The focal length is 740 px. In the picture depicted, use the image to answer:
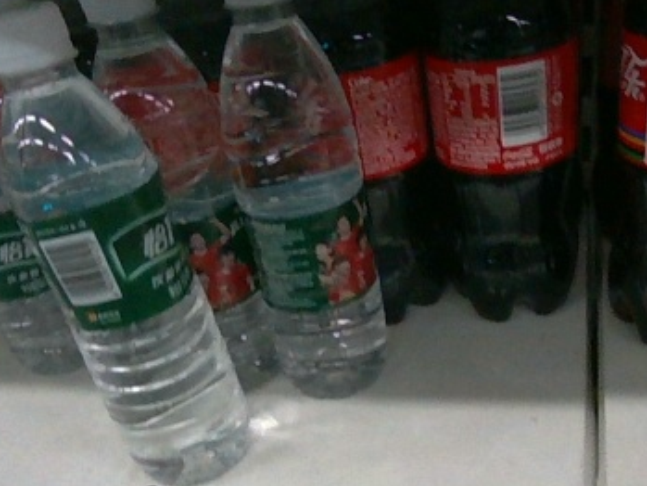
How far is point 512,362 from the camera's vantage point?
1.355ft

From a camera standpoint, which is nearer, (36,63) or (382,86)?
(36,63)

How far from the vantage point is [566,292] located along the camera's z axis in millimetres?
438

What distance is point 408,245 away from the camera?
17.20 inches

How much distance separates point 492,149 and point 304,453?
0.186 m

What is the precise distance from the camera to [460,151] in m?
0.392

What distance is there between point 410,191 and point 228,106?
116 mm

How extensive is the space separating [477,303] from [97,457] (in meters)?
0.237

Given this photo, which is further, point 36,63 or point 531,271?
point 531,271

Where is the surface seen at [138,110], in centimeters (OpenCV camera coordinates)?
(-8.5, -6.0, 36.3)

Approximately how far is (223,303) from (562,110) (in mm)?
204

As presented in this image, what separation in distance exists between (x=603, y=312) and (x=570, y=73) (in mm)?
143

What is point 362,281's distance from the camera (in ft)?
1.269

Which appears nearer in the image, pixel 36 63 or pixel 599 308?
pixel 36 63

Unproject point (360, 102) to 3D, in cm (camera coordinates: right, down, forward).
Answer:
(2.0, -7.0, 38.8)

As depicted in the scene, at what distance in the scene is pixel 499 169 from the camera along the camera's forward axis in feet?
1.265

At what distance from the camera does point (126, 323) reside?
323mm

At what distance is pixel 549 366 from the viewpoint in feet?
1.325

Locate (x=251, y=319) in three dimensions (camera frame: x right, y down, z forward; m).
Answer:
(-0.040, 0.043, 0.415)

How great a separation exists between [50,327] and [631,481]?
0.352 metres

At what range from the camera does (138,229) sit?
1.022 ft
